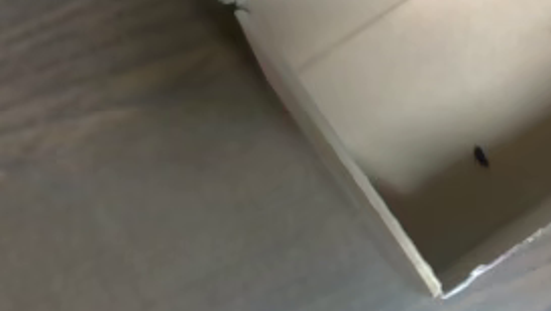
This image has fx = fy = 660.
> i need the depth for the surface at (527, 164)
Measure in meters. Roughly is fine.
Around 0.33 m.
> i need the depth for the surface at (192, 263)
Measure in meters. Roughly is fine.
Around 0.35 m.
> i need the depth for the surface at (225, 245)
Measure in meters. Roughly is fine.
Around 0.35 m.
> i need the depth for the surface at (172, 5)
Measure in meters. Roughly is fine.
Around 0.37 m.
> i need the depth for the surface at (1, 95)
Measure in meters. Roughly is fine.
Around 0.38 m.
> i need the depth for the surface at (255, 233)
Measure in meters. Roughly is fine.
Around 0.35 m.
